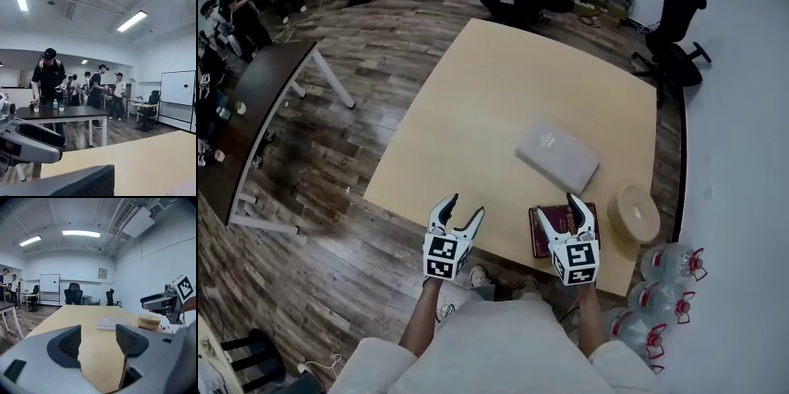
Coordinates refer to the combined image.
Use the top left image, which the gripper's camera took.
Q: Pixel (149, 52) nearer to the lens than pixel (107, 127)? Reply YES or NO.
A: NO
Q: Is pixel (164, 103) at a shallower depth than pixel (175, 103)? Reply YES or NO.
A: NO
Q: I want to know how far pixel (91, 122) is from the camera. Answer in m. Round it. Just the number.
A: 2.4
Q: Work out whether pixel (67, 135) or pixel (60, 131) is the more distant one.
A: pixel (67, 135)
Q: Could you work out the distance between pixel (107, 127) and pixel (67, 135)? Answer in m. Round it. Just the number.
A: 1.1
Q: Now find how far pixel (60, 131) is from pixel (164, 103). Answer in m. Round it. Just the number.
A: 3.0
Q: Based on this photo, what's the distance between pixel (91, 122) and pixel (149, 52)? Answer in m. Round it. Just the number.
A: 3.5
